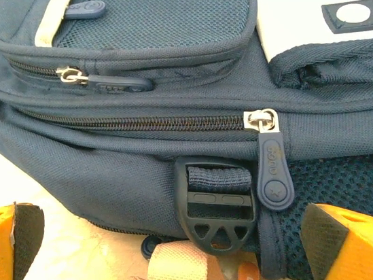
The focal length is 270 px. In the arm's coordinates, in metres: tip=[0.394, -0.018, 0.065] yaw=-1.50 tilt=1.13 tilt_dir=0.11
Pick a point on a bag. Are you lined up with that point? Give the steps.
Bag: pixel (122, 162)
Where the gripper would land, going straight down: (175, 235)
Error right in the picture ≈ -0.024 m
Error up in the picture ≈ 0.030 m
Picture right, in the arm's axes = (cos(yaw), sin(yaw)) = (cos(-1.50), sin(-1.50)) = (0.071, -0.997)
Picture up, in the arm's axes = (-sin(yaw), cos(yaw)) = (0.997, 0.071)
Move = error right * picture right + error up * picture up = -0.024 * (0.071, -0.997) + 0.030 * (0.997, 0.071) = (0.028, 0.026) m
Goal = tip + move = (0.394, -0.018) + (0.028, 0.026) = (0.422, 0.008) m
Distance to move = sqrt(0.028^2 + 0.026^2) = 0.038 m
Lined up (within 0.02 m)? 0.038 >= 0.02, so no
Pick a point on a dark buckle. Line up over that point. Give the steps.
Dark buckle: pixel (219, 203)
Where the gripper would land, going straight down: (175, 235)
Error right in the picture ≈ 0.019 m
Error up in the picture ≈ 0.009 m
Picture right, in the arm's axes = (cos(yaw), sin(yaw)) = (cos(-1.50), sin(-1.50)) = (0.071, -0.997)
Picture up, in the arm's axes = (-sin(yaw), cos(yaw)) = (0.997, 0.071)
Move = error right * picture right + error up * picture up = 0.019 * (0.071, -0.997) + 0.009 * (0.997, 0.071) = (0.010, -0.018) m
Goal = tip + move = (0.394, -0.018) + (0.010, -0.018) = (0.404, -0.036) m
Distance to move = sqrt(0.010^2 + (-0.018)^2) = 0.021 m
Already lined up (within 0.02 m)? 0.021 >= 0.02, so no
